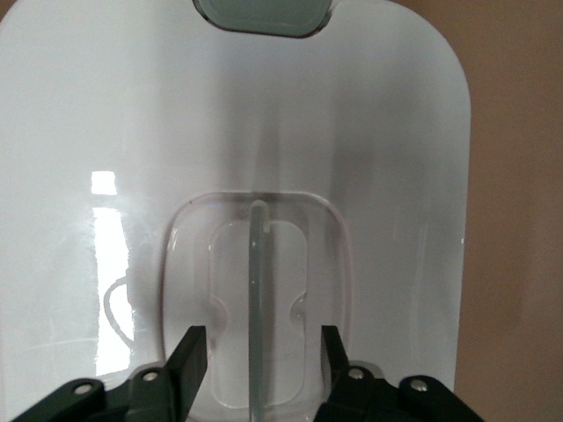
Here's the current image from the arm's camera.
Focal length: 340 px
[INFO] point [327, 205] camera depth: 0.185 m.
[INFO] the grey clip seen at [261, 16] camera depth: 0.176 m.
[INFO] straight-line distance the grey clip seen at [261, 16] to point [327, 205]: 0.105 m.
